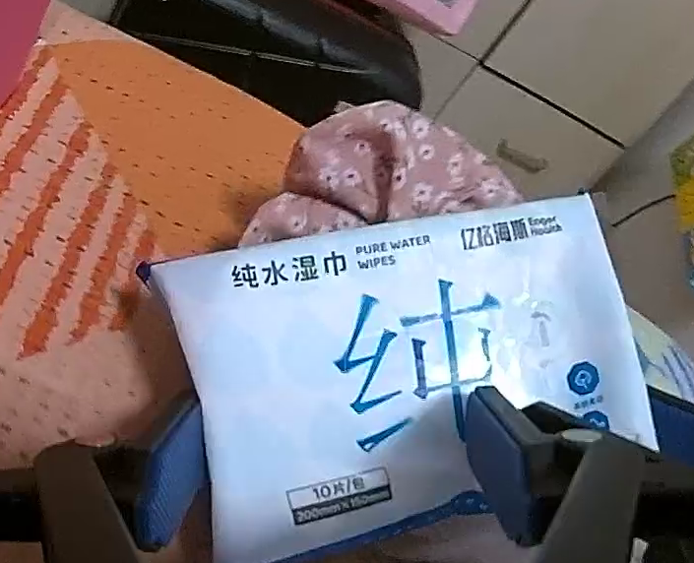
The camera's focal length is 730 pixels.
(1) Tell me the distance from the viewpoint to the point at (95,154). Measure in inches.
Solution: Along the camera's viewing axis, the point at (95,154) is 9.1 in out.
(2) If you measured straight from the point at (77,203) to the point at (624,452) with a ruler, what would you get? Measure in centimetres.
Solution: The distance of the point at (77,203) from the point at (624,452) is about 17.1 cm.
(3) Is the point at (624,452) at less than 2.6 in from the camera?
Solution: no
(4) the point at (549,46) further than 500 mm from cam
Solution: yes
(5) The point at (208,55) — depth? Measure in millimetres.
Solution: The depth of the point at (208,55) is 730 mm.
